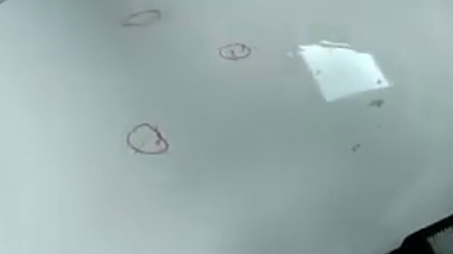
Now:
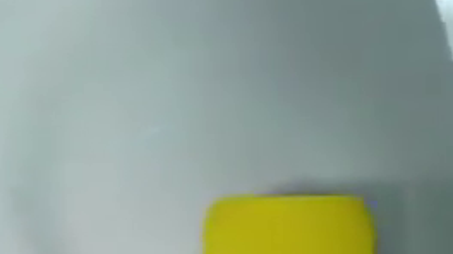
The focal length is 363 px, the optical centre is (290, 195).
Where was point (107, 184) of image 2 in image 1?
out of view
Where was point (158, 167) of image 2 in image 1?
out of view
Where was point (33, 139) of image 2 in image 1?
out of view
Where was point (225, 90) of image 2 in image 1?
out of view
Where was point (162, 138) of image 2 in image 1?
out of view
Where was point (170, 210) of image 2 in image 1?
out of view
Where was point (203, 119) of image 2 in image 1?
out of view
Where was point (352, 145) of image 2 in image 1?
out of view
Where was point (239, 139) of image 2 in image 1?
out of view
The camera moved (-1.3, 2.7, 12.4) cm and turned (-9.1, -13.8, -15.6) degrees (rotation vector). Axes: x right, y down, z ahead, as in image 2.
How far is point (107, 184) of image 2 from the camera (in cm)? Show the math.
Match in image 1: out of view, so can't triangulate
Estimated depth ≈ 13.8 cm
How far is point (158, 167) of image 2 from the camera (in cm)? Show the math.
Match in image 1: out of view, so can't triangulate
Estimated depth ≈ 13.9 cm
